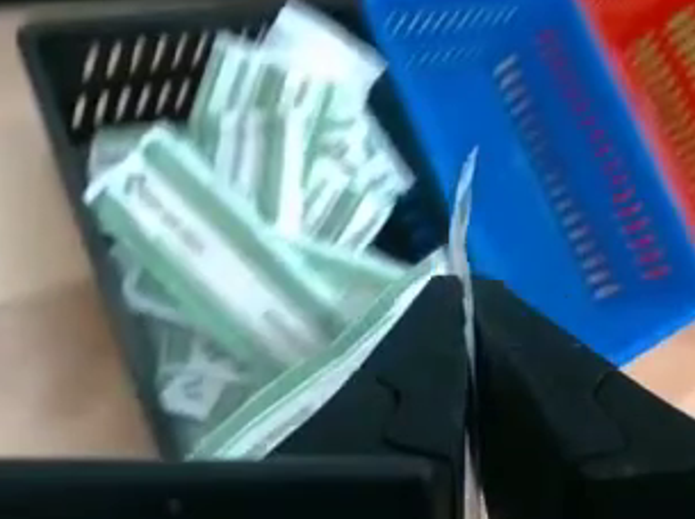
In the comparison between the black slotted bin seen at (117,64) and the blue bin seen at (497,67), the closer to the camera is the black slotted bin.
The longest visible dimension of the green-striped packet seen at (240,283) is 69 millimeters.
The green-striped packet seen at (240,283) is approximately 30 millimeters in width.
